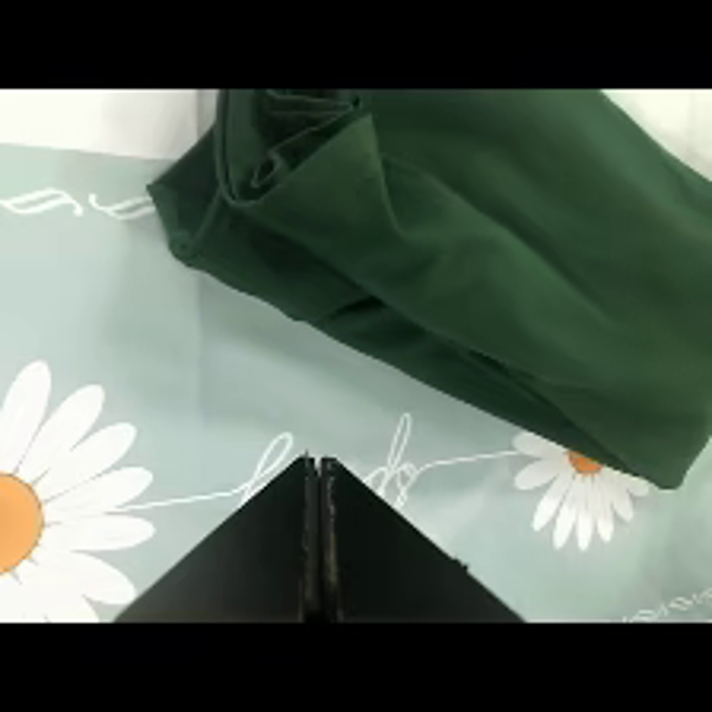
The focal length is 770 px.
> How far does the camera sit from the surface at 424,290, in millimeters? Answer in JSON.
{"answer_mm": 296}
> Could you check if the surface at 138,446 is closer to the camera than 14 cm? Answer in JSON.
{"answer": false}
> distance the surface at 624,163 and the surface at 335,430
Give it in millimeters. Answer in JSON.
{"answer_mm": 201}
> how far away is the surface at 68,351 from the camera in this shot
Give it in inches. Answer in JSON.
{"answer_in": 11.2}
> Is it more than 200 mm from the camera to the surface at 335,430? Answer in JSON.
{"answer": true}
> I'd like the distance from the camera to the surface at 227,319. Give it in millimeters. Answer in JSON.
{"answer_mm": 316}
